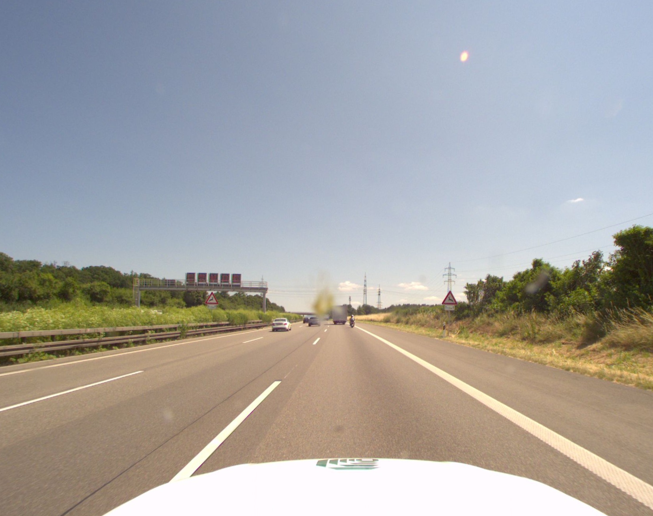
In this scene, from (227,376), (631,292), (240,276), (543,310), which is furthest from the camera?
(240,276)

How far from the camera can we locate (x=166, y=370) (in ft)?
37.1

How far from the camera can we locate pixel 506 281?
101 ft

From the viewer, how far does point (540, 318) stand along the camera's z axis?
19.8 m

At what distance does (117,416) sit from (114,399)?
5.17ft

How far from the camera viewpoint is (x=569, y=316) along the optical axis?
55.0 feet

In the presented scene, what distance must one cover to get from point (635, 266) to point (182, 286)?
60134 mm

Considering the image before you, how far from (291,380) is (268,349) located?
914cm

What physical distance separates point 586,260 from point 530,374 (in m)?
14.3

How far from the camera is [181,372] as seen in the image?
10696mm

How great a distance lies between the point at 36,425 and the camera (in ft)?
18.0

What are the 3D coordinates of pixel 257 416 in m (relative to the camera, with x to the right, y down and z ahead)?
(-1.05, 2.39, 5.61)

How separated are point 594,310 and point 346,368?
12793mm

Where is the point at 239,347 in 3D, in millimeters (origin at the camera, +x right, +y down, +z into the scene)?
(-4321, 4477, 18962)

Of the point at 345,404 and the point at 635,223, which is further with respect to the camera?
the point at 635,223

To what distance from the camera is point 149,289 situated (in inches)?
2501

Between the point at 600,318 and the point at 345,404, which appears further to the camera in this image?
the point at 600,318

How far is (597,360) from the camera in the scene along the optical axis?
1179 cm

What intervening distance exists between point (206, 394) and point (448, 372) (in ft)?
19.4

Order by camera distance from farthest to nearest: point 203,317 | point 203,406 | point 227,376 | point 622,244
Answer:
point 203,317
point 622,244
point 227,376
point 203,406

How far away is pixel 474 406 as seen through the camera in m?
5.93

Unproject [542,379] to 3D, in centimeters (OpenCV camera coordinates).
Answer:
(490, 271, 818)

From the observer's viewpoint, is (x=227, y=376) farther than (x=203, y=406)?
Yes
